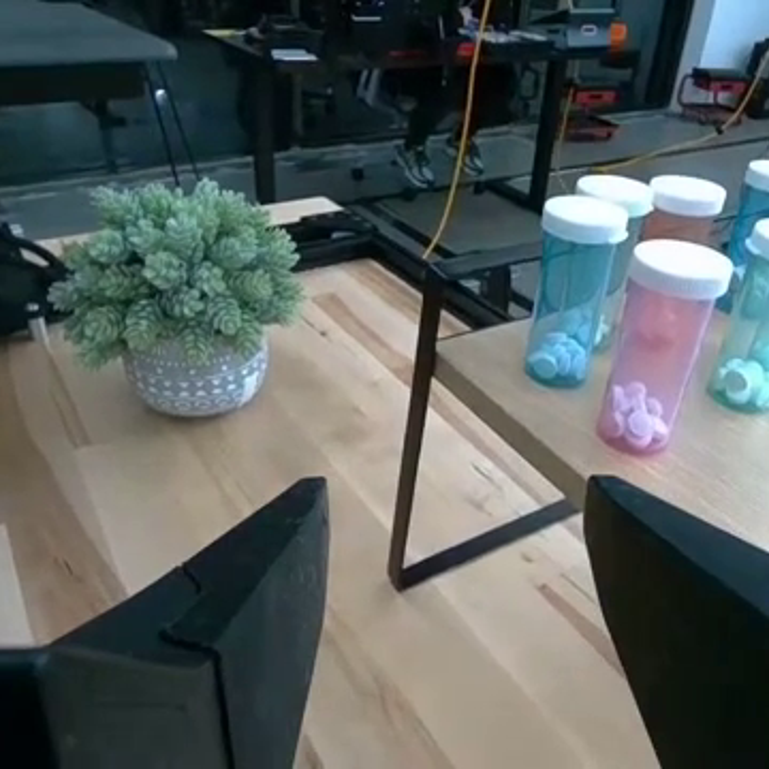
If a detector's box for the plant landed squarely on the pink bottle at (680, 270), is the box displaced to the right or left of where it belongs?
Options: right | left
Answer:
right
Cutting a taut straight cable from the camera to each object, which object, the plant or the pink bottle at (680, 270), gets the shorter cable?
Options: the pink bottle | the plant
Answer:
the pink bottle
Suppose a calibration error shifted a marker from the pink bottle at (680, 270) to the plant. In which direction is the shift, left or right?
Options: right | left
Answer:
left
